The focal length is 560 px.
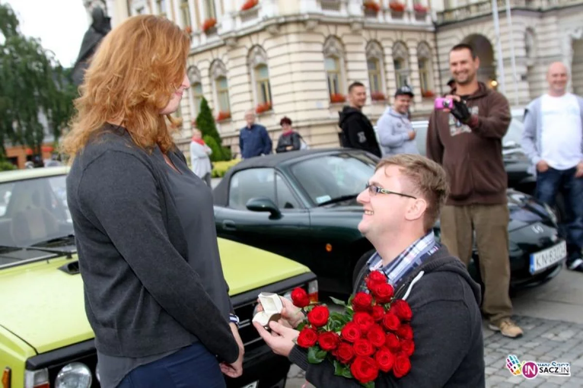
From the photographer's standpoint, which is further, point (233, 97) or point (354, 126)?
point (233, 97)

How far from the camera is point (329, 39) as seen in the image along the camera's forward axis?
29969mm

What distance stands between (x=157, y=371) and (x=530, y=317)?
398cm

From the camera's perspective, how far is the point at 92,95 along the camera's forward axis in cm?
192

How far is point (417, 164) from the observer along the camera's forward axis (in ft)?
6.45

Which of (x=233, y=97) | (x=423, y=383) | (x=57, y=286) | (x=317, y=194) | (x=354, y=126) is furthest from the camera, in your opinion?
(x=233, y=97)

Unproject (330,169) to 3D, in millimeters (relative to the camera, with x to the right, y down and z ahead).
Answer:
(398, -256, 5793)

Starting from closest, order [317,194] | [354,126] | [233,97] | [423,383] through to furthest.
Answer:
[423,383], [317,194], [354,126], [233,97]

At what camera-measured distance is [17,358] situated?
7.88 feet

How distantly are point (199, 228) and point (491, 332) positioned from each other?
3.42m

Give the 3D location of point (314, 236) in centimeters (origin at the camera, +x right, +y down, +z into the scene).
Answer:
(21, 39, 521)

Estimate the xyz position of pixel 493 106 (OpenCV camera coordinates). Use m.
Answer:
(1.66, -0.72, 4.60)

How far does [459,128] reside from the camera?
461cm

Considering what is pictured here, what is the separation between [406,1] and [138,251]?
3628cm

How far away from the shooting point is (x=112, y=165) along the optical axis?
5.81ft

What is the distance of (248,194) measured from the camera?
605cm

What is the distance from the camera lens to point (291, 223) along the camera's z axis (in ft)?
17.7

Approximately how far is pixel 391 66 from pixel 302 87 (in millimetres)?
7469

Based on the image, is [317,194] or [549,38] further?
[549,38]

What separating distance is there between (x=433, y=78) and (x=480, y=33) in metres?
4.15

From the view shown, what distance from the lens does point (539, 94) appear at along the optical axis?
37.2m

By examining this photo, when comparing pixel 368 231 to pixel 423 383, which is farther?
pixel 368 231

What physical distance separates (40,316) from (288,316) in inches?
55.2
